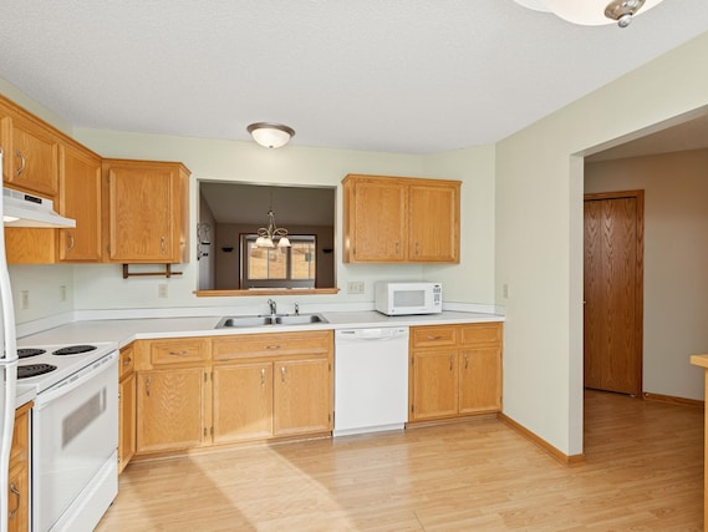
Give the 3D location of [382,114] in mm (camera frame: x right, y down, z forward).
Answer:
(205, -1066, 2692)

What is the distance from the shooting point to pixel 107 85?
7.64ft

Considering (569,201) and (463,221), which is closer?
(569,201)

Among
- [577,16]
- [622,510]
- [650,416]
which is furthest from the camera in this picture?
[650,416]

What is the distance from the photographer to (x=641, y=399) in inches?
142

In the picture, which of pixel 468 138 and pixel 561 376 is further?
pixel 468 138

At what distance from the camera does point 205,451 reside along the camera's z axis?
2.71 metres

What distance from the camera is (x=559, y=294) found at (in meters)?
2.59

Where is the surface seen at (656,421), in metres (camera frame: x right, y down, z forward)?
(2.51, 1.29, 3.09)

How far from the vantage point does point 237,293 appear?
11.0 feet

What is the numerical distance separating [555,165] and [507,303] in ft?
3.79

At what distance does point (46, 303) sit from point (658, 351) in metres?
5.10

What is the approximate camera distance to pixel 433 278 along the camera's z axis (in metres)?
3.69

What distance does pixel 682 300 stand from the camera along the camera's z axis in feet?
11.3

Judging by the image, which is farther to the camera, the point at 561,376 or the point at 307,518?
the point at 561,376

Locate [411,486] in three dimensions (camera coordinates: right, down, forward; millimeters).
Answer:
(342, 1307, 2267)

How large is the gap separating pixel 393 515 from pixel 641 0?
2.33m

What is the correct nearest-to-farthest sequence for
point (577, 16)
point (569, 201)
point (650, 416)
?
point (577, 16), point (569, 201), point (650, 416)

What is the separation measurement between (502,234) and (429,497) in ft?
6.89

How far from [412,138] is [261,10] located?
1.83m

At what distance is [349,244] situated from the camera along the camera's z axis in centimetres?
330

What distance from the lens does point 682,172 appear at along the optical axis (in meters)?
3.45

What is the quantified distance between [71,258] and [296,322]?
164cm
